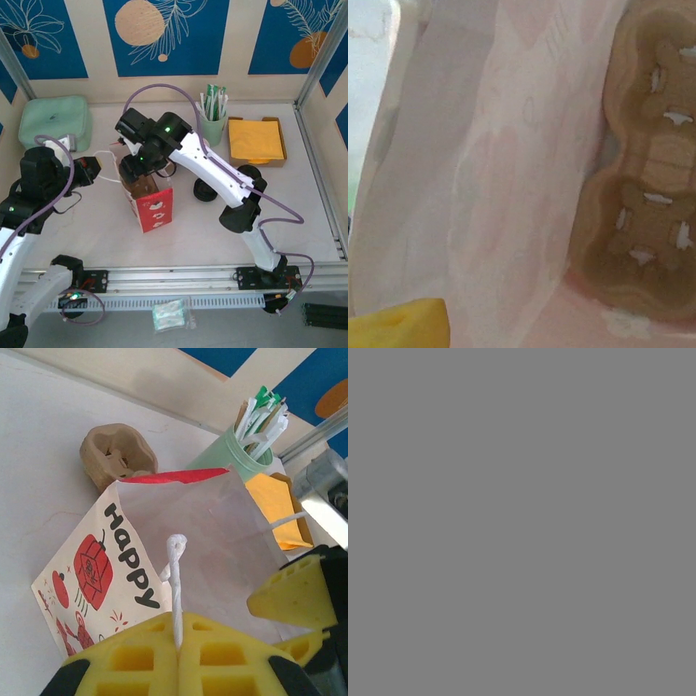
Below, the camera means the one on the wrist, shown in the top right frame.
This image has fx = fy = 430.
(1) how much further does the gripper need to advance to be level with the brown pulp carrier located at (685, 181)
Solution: Close to 18.1 centimetres.
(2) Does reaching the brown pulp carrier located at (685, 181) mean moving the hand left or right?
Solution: Confirmed: right.
